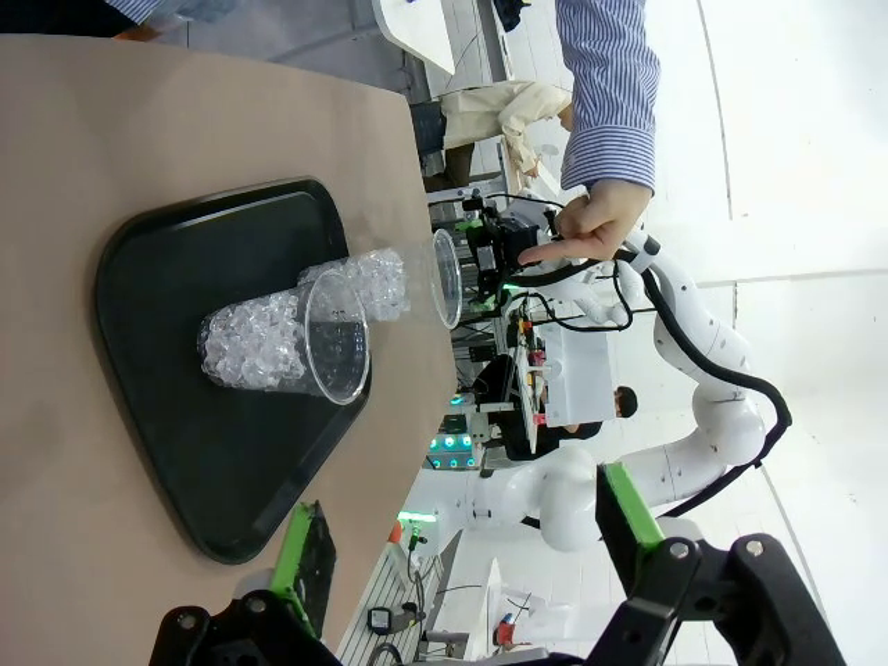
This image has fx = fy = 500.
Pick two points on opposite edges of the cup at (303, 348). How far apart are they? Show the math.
Real size ≈ 12.4 cm
Edge pixels: (214, 381), (367, 326)
Size in pixels = √((367 − 214)² + (381 − 326)²) = 163 px
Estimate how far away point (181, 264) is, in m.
0.32
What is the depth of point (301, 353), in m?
0.31
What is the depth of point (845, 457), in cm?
313.9
